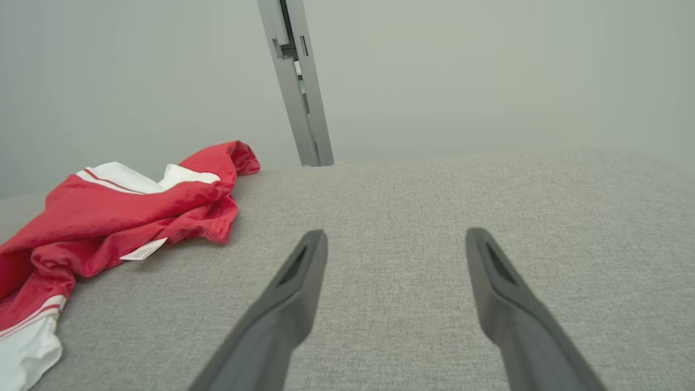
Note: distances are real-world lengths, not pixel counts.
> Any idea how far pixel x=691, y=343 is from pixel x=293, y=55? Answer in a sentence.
My estimate is 705 millimetres.
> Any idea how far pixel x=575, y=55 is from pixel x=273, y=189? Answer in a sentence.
My estimate is 597 millimetres.
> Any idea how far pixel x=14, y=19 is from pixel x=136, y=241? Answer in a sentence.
My estimate is 744 millimetres.
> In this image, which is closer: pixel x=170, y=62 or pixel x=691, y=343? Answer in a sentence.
It looks like pixel x=691, y=343 is nearer.
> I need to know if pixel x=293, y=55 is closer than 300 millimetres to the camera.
No
